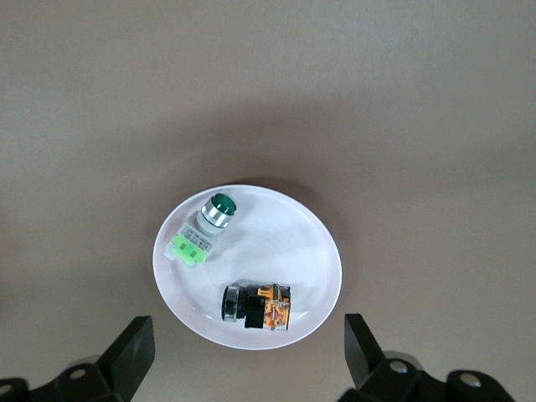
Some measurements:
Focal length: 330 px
To bring the fingertips to the green-and-silver switch, the gripper must move 0.046 m left, 0.024 m up and 0.129 m forward.
Only counting the approach direction, the plate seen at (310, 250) is forward of the fingertip plane by 0.152 m.
For the fingers to line up with the plate, the hand should shift 0.052 m right.
